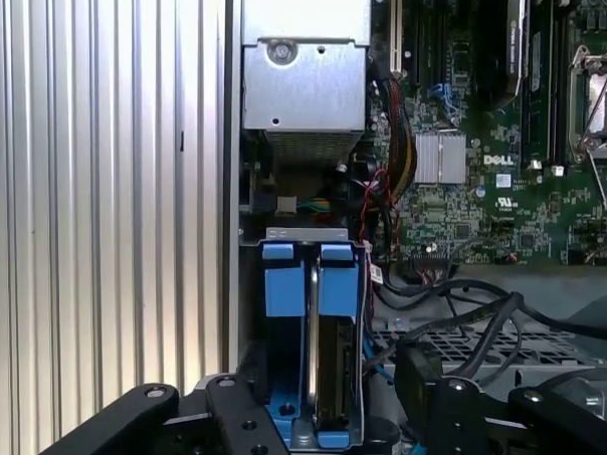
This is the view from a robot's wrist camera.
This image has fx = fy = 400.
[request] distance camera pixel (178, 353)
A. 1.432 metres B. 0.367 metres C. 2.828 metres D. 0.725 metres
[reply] B
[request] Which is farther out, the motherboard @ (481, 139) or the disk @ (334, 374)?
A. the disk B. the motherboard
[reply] B
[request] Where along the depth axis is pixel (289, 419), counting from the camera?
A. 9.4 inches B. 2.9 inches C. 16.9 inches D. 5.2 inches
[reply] A
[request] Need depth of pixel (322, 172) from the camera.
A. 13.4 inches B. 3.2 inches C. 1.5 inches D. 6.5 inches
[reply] A
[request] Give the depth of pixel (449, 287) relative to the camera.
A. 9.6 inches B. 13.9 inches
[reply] B
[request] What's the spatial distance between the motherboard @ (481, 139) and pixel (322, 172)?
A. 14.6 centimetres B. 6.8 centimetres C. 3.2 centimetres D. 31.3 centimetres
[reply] A
